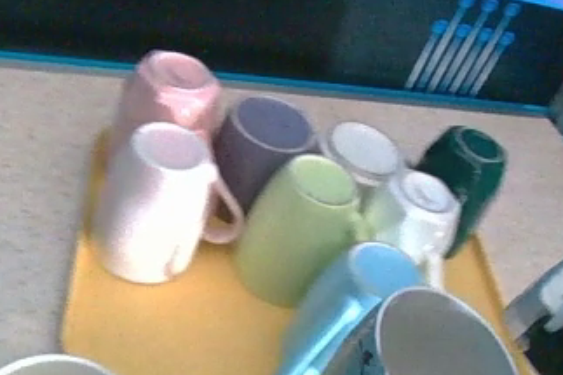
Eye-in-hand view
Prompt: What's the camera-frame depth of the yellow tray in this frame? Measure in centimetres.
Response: 49.7 cm

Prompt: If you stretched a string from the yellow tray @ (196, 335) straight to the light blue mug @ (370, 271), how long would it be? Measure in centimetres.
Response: 14.0 cm

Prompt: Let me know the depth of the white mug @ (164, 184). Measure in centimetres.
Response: 45.5 cm

